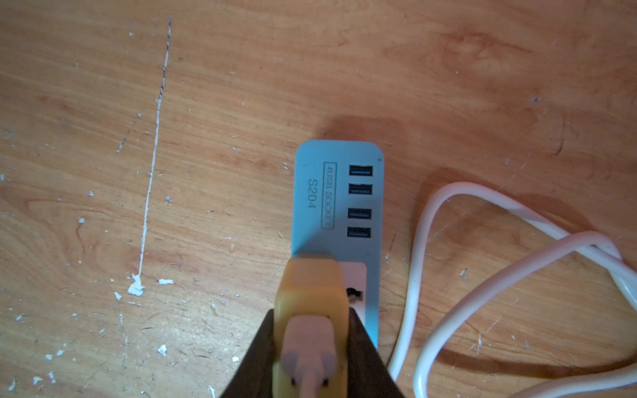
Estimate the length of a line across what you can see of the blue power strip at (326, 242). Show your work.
Physical span ≈ 4.9 cm
Edge pixels: (291, 241), (381, 244)
Span in pixels = √((381 − 291)² + (244 − 241)²) = 90 px
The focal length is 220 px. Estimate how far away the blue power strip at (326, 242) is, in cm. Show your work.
Distance = focal length × physical span ÷ span in pixels = 220 × 4.9 ÷ 90 = 12.0 cm
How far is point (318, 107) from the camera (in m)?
0.153
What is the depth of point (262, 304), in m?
0.152
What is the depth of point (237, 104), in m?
0.155
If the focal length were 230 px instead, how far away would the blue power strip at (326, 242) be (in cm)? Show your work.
Distance = focal length × physical span ÷ span in pixels = 230 × 4.9 ÷ 90 = 12.5 cm
